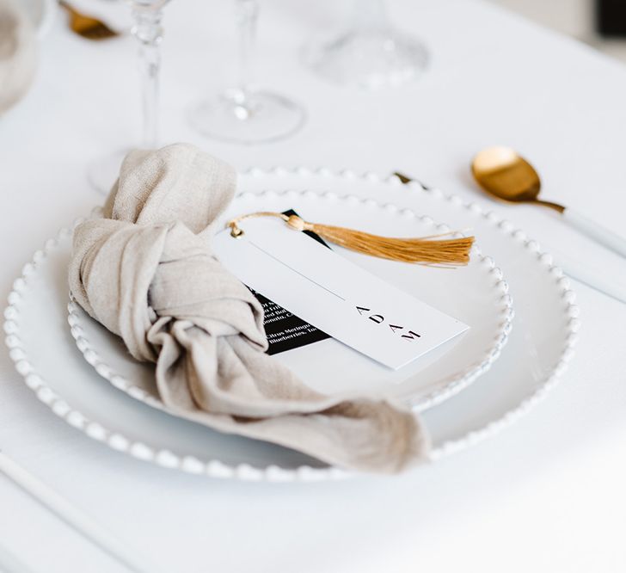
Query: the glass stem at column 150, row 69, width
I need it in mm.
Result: Maybe 11 mm.
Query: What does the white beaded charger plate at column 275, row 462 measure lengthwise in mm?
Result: I make the white beaded charger plate at column 275, row 462 about 256 mm.
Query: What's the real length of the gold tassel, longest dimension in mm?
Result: close to 125 mm
